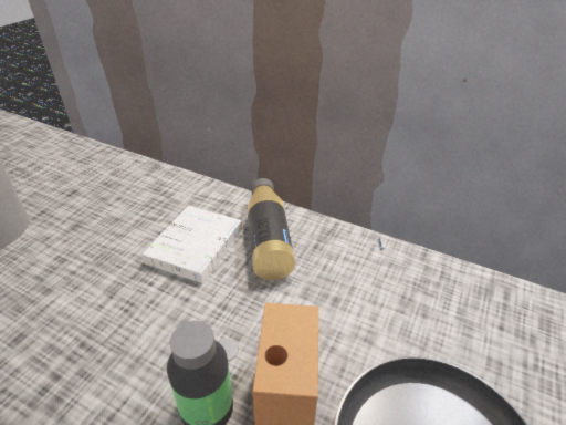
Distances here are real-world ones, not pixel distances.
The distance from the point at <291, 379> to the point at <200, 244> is 227mm.
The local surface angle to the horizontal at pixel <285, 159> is 90 degrees.
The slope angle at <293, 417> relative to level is 90 degrees.
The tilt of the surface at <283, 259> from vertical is 0 degrees.
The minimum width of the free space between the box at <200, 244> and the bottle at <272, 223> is 9mm.
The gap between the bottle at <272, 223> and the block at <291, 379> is 89mm.
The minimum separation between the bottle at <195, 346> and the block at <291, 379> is 22mm.
